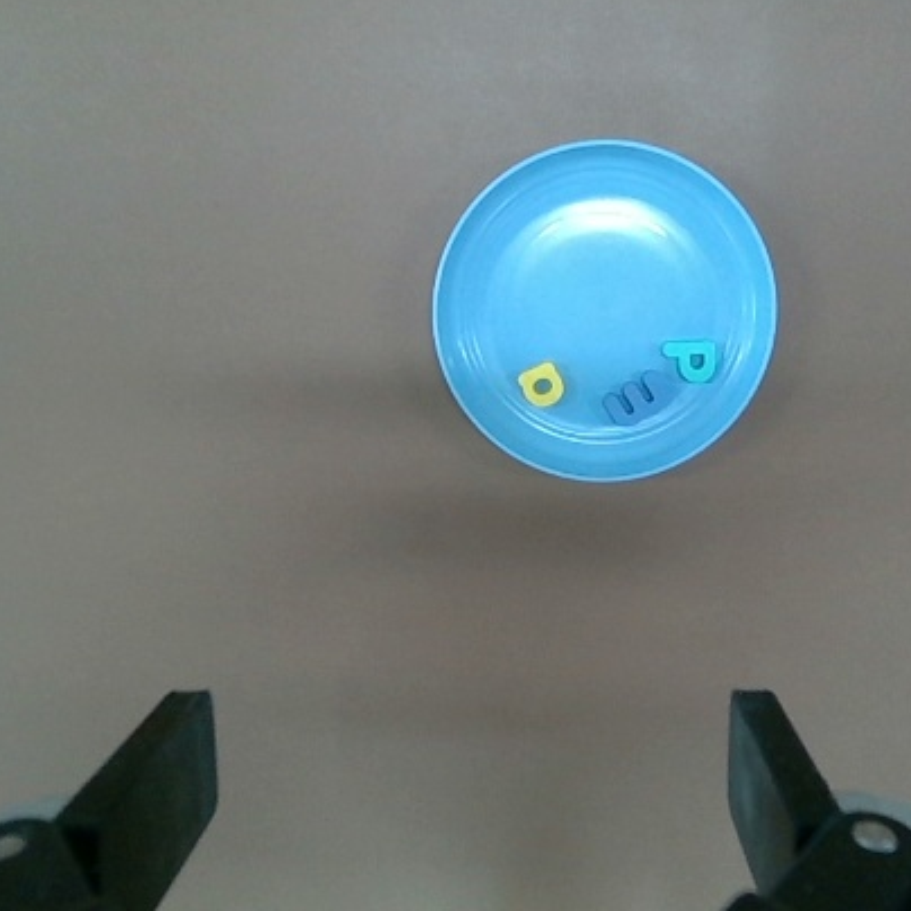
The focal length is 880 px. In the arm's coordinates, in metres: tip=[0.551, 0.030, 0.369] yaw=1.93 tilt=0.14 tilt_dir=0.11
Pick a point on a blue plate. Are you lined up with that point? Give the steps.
Blue plate: at (569, 235)
Going straight down, the gripper lands at: (534, 345)
Offset right in the image ≈ 0.021 m
Offset up in the image ≈ 0.065 m
Image right, in the arm's axes = (cos(yaw), sin(yaw)) = (cos(1.93), sin(1.93)) = (-0.352, 0.936)
Image up, in the arm's axes = (-sin(yaw), cos(yaw)) = (-0.936, -0.352)
Move = offset right * image right + offset up * image up = 0.021 * (-0.352, 0.936) + 0.065 * (-0.936, -0.352) = (-0.068, -0.003) m
New position = tip + move = (0.551, 0.030) + (-0.068, -0.003) = (0.483, 0.027) m
Length of the move = sqrt((-0.068)^2 + (-0.003)^2) = 0.068 m
Lined up (within 0.02 m)? 0.068 >= 0.02, so no
